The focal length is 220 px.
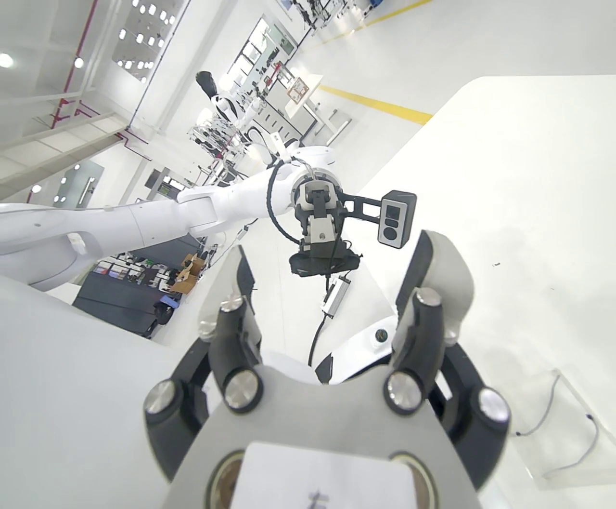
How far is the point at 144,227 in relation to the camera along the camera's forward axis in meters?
0.43

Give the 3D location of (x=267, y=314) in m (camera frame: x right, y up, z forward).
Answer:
(-0.562, -0.736, 2.041)

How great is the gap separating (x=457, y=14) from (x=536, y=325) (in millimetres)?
3007

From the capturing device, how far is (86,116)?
17.399 ft

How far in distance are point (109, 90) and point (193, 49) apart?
7.647 ft

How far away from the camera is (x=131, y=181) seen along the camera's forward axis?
5743mm

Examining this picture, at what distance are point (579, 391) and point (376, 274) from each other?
35.6 cm

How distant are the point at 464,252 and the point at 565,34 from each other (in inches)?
70.16

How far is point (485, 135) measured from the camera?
0.52 metres

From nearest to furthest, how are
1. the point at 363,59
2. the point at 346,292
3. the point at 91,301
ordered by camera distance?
the point at 346,292 → the point at 363,59 → the point at 91,301

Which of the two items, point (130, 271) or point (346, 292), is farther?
point (130, 271)

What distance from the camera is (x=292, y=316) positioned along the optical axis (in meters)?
1.77

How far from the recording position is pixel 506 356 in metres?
0.32

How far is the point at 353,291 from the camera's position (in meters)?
1.41

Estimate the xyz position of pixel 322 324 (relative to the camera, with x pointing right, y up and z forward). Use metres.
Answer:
(-0.030, -0.581, 1.443)

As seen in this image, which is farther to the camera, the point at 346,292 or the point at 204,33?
the point at 204,33

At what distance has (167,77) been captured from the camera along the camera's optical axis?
5.58 metres

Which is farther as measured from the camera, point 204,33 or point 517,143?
point 204,33

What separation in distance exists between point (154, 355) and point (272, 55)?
7.63 metres

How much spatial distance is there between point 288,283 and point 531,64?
2297 mm

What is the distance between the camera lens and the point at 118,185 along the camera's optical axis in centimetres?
564.4

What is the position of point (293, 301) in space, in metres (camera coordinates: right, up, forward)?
(-0.285, -0.548, 1.862)

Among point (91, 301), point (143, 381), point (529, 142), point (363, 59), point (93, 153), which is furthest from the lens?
point (93, 153)
